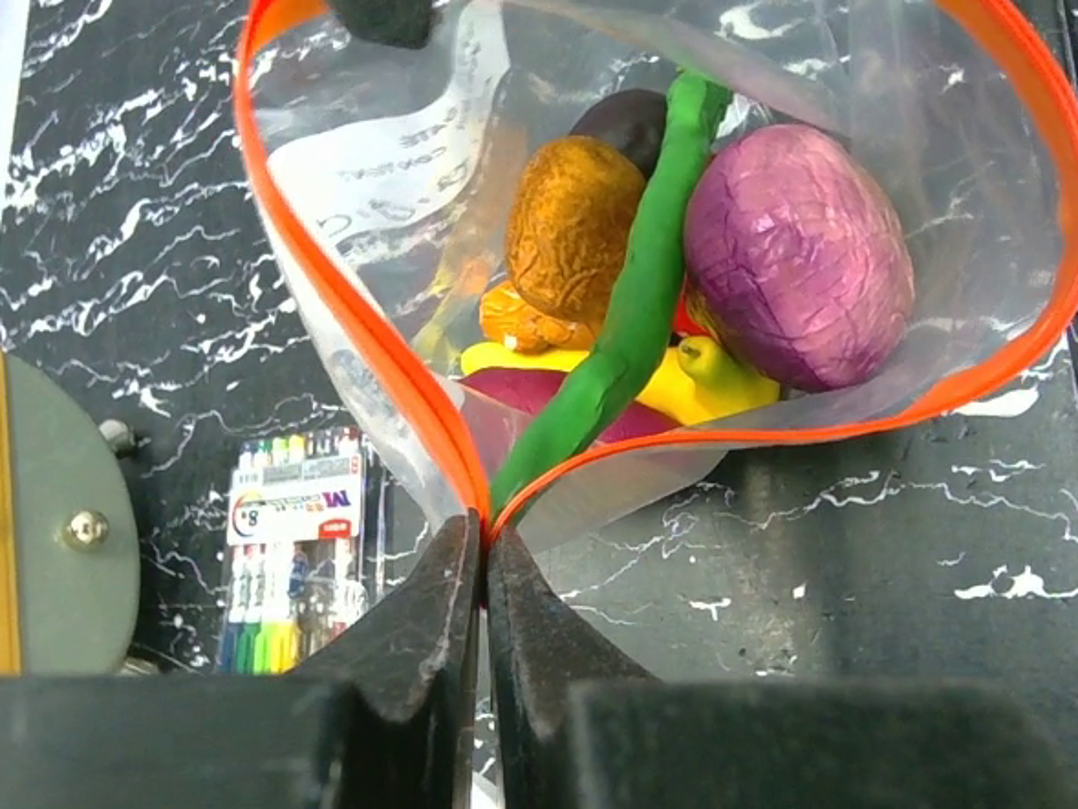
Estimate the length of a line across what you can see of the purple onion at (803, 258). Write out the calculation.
Real size: about 5.4 cm
Edge pixels: (705, 302), (896, 217)
Apparent size = sqrt((896 - 705)^2 + (302 - 217)^2) = 209 px
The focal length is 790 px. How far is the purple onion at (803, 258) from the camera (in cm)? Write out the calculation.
Distance = focal length * real size / apparent size = 790 * 5.4 / 209 = 20.4 cm
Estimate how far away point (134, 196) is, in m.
0.56
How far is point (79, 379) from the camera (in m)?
0.55
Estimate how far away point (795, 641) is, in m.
0.30
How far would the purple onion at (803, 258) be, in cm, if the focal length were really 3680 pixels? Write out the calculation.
Distance = focal length * real size / apparent size = 3680 * 5.4 / 209 = 95.1 cm
